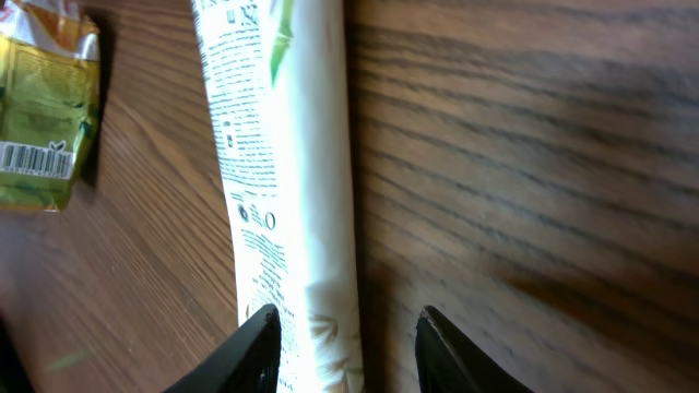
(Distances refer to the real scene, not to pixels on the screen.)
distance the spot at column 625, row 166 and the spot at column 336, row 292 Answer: It's about 9.3 centimetres.
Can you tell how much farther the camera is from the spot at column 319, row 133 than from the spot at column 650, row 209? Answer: Approximately 2.9 centimetres.
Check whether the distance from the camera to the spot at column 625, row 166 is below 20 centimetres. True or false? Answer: true
